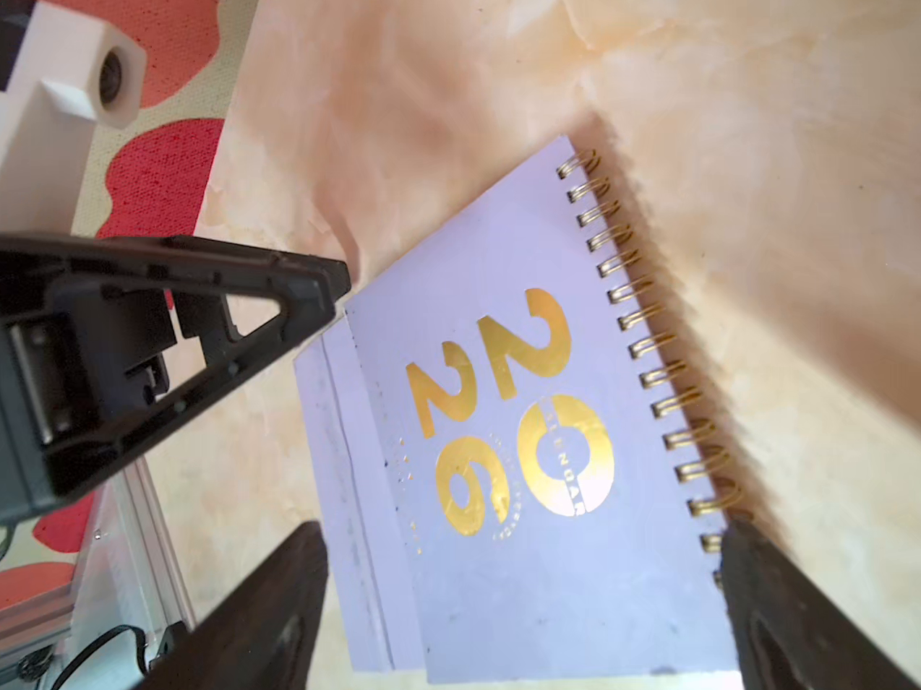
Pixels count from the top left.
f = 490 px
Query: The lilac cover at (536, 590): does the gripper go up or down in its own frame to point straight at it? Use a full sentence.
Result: For pointing at the lilac cover at (536, 590), the required vertical shift in gripper coordinates is down.
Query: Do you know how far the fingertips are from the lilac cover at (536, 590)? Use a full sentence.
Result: The Euclidean distance from the gripper fingertips to the lilac cover at (536, 590) is 0.087 meters.
